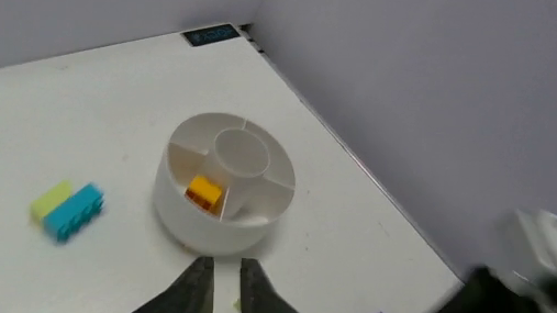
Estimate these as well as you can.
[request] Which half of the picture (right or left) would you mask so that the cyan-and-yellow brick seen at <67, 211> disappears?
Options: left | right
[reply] left
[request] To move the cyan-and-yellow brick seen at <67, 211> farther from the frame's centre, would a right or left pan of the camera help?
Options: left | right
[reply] right
